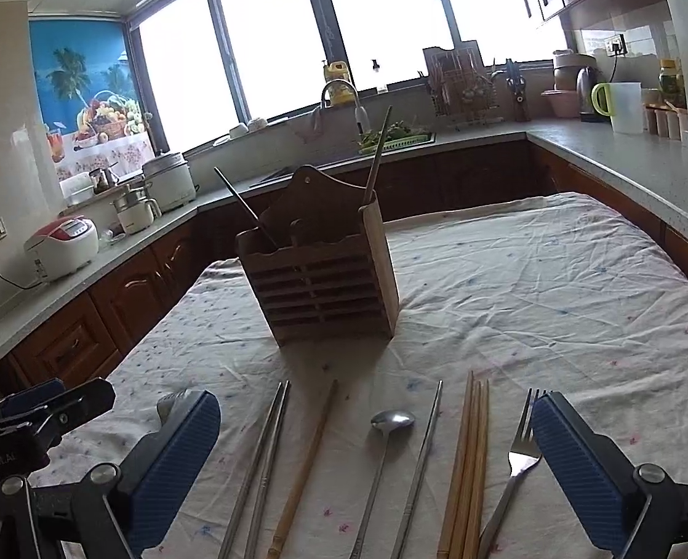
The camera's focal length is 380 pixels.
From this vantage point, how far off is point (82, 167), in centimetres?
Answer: 168.5 centimetres
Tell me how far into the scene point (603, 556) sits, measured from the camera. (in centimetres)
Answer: 12.7 centimetres
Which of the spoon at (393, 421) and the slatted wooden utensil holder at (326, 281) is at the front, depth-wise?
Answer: The spoon
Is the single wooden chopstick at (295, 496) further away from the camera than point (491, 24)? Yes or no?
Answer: No
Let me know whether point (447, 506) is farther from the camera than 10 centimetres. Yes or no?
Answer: Yes
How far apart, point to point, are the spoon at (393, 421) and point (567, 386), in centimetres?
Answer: 14.2 centimetres
